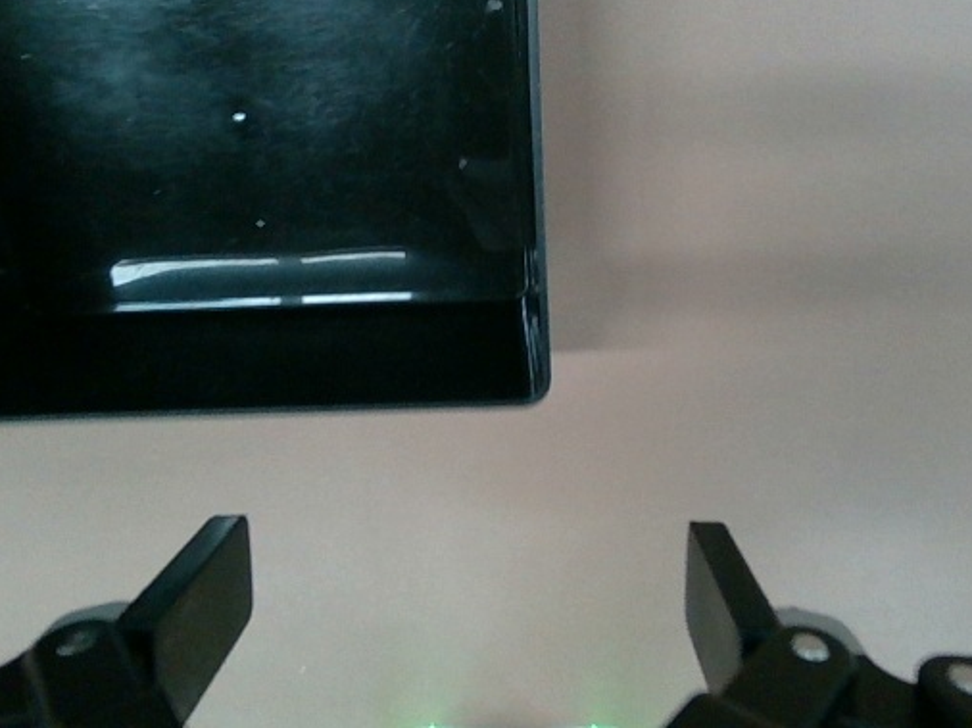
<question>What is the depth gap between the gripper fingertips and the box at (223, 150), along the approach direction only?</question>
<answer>about 25.9 centimeters</answer>
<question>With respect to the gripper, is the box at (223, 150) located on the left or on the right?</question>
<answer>left</answer>
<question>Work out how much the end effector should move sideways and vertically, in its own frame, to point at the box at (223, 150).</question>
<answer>15.3 centimeters left and 9.6 centimeters up</answer>
